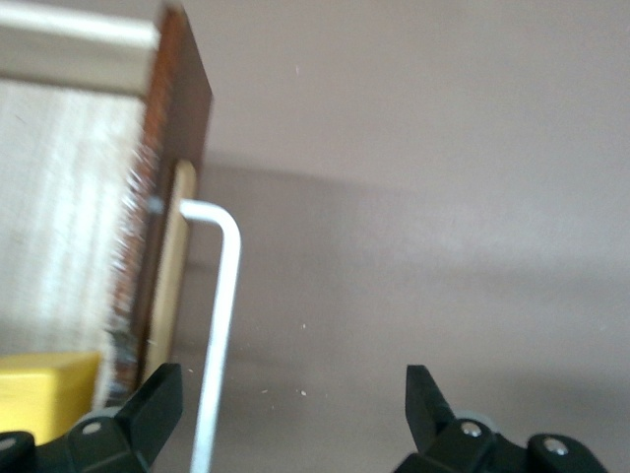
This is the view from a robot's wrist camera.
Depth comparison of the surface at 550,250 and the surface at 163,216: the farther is the surface at 550,250.
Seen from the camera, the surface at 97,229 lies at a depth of 22.1 cm.
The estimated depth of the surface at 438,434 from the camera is 10.6 cm.
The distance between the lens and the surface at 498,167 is 35.4 cm.
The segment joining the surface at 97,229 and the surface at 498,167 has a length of 33.1 cm.
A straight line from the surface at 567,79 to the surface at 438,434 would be 39.6 cm long.
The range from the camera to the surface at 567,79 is 36.8 cm.
